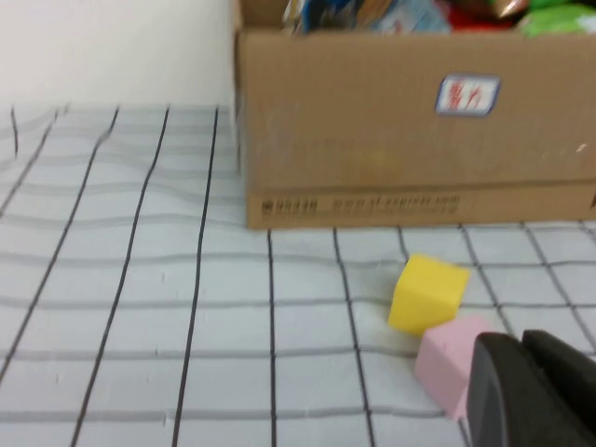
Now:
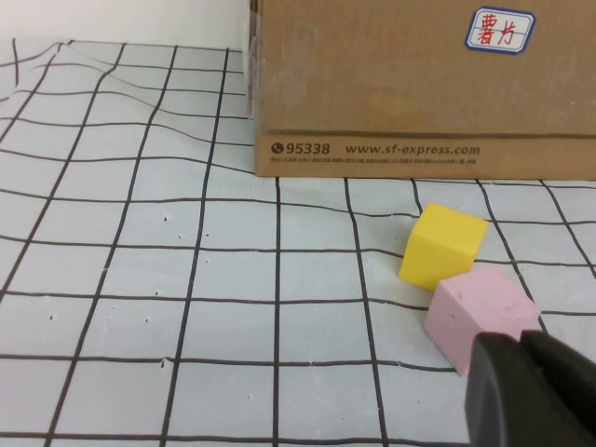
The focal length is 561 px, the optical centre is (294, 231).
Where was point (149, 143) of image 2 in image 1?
[146, 202]
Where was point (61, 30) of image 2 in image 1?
[57, 93]
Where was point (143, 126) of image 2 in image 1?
[140, 185]
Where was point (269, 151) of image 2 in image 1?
[260, 207]
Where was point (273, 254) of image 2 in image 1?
[267, 307]
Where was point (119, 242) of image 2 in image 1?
[120, 302]
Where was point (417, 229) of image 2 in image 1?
[402, 281]
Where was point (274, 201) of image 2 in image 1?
[266, 254]
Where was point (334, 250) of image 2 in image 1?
[325, 301]
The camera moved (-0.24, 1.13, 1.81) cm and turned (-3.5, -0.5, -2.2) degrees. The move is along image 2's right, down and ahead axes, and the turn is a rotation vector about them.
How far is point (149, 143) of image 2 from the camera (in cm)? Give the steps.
Match in image 1: (146, 202)
Lens distortion: small
Corrected for the turn = (146, 202) rotated by (3.5, 0.5, 2.2) degrees = (152, 162)
Disparity in y = 162 - 143 = 19 px
Pixels from centre = 162 - 231 = -69 px
Depth = (focal length × move down - pixels from centre × move ahead) / disparity = (561 × 1.13 - (-69) × 1.81) / 19 = (633.93 - (-124.89)) / 19 = 758.82 / 19 = 39.9 cm
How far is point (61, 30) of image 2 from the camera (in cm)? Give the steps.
Match in image 1: (57, 93)
Lens distortion: small
Corrected for the turn = (57, 93) rotated by (3.5, 0.5, 2.2) degrees = (65, 48)
Disparity in y = 48 - 30 = 18 px
Pixels from centre = 48 - 231 = -183 px
Depth = (focal length × move down - pixels from centre × move ahead) / disparity = (561 × 1.13 - (-183) × 1.81) / 18 = (633.93 - (-331.23)) / 18 = 965.16 / 18 = 53.6 cm
